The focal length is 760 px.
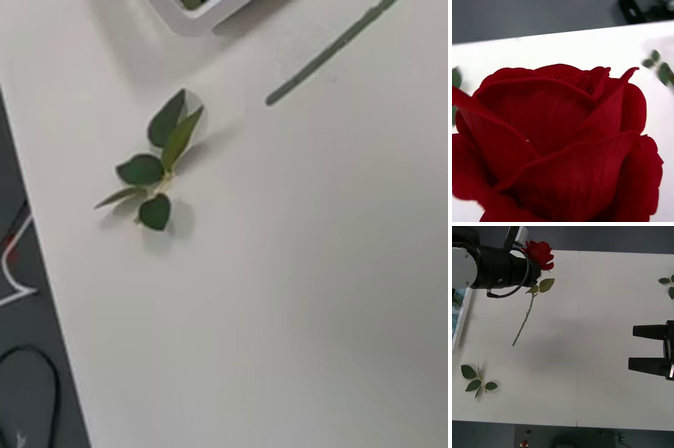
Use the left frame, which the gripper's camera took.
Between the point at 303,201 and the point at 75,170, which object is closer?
the point at 303,201

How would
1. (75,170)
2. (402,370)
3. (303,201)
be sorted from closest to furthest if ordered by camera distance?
(402,370) < (303,201) < (75,170)

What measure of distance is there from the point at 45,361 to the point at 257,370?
1242 millimetres

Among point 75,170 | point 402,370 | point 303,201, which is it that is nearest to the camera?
point 402,370

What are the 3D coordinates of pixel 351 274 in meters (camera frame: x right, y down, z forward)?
(0.081, 0.030, 0.502)

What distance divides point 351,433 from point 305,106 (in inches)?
10.06

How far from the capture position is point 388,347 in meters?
0.466

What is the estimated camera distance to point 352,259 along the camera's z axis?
0.507 meters

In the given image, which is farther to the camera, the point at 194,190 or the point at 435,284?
the point at 194,190

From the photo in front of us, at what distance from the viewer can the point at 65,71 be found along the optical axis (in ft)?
2.629

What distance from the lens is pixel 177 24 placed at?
2.177 ft

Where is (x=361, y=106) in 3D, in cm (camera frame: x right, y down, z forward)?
(10.3, -9.0, 57.1)

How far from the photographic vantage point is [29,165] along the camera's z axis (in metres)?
0.738

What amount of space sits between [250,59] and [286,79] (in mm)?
55

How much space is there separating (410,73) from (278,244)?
0.163 meters

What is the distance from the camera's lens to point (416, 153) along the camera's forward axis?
1.717ft

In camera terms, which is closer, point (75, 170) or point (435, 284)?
point (435, 284)

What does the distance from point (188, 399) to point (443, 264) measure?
18.3 cm

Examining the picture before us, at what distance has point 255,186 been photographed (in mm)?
581

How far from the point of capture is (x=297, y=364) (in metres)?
0.489

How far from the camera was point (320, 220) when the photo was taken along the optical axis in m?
0.535

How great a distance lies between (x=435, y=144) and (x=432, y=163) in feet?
0.054

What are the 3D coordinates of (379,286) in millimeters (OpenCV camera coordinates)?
(96, 36, 489)
